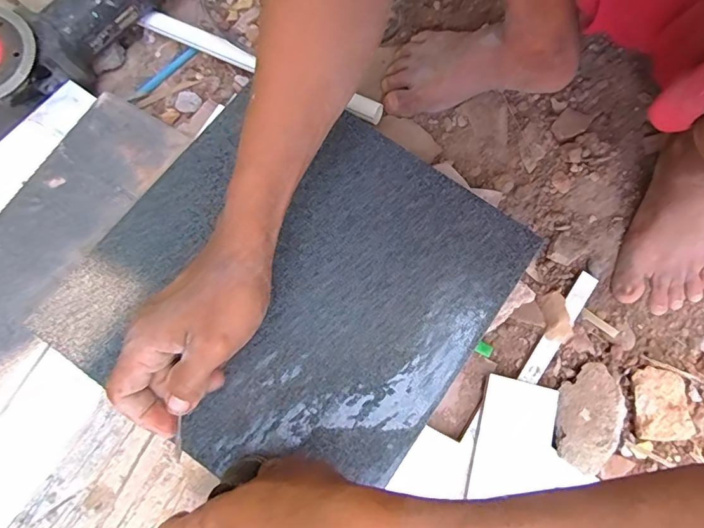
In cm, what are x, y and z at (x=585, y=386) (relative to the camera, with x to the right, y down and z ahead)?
(22.3, 11.7, 42.2)

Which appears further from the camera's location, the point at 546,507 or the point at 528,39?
the point at 528,39

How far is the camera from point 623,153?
487 millimetres

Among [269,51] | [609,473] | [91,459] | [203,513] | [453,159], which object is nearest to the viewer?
[203,513]

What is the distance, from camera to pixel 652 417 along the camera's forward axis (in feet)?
1.331

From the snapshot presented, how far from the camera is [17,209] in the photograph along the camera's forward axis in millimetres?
436

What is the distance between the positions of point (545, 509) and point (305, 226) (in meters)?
0.271

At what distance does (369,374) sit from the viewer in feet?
1.171

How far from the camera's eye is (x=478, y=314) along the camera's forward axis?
0.365m

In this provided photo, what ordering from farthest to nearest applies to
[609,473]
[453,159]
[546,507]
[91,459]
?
[453,159], [609,473], [91,459], [546,507]

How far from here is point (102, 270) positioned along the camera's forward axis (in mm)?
388

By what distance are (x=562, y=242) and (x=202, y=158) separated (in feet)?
1.165

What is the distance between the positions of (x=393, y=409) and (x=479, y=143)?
0.999 feet

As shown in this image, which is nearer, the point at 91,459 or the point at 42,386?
the point at 91,459

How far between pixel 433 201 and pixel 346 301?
0.112 metres

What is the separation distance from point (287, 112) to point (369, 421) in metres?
0.227

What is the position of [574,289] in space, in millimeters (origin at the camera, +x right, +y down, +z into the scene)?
(223, 25, 444)

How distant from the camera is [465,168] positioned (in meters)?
0.495

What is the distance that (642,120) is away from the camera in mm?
493

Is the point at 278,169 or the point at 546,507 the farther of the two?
the point at 278,169

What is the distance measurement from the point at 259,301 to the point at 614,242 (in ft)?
1.244

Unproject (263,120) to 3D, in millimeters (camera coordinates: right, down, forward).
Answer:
(-54, -89, 294)

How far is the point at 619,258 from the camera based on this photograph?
461mm
